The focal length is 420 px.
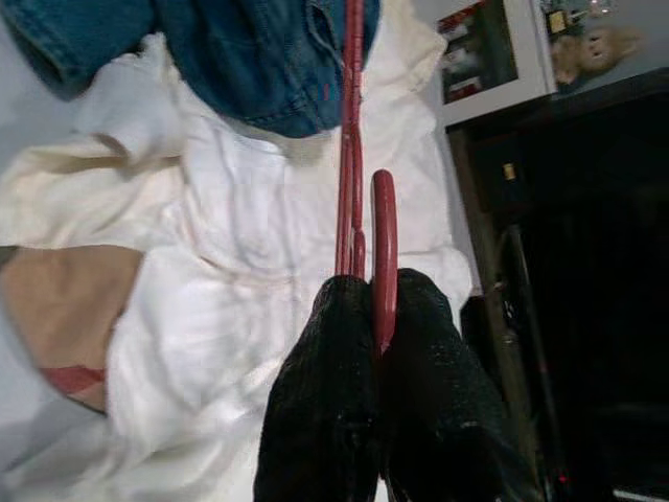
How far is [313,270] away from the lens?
363 millimetres

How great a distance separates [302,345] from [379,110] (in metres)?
0.518

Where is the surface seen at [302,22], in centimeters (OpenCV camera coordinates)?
(-2.0, -14.2, 26.6)

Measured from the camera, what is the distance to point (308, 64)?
28.2 cm

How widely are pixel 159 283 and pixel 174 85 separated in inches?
5.18

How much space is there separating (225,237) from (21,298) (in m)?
0.116

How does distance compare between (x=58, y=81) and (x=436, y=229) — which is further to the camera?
(x=436, y=229)

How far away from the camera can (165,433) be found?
0.796 feet

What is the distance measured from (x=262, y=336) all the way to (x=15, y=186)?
17.9 cm

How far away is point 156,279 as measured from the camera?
0.806ft

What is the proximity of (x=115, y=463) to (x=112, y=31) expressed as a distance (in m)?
0.239

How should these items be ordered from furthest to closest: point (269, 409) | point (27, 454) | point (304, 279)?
point (304, 279), point (27, 454), point (269, 409)

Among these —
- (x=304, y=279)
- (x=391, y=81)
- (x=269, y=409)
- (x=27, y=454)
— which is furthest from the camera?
(x=391, y=81)

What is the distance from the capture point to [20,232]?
0.203 m

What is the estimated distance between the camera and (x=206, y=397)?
0.270 metres

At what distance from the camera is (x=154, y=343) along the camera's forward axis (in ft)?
0.793

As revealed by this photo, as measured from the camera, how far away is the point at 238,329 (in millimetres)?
295

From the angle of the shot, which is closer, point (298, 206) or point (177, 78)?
point (177, 78)

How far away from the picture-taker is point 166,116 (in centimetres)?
24.8

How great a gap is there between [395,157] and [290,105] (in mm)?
292

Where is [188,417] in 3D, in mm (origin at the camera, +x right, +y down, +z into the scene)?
(-90, 105, 257)

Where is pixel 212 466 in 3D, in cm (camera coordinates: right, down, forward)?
(-8.0, 14.5, 27.4)
